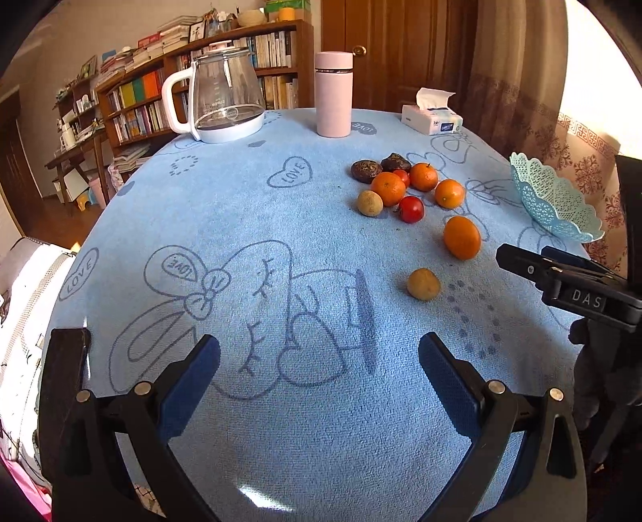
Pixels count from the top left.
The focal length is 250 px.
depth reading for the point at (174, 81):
0.294 metres.
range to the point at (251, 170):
0.317 metres.
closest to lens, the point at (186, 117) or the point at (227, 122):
The point at (227, 122).
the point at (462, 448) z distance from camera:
0.104 metres.
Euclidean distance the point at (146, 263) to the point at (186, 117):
1.472 metres.
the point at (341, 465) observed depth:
0.107 metres.
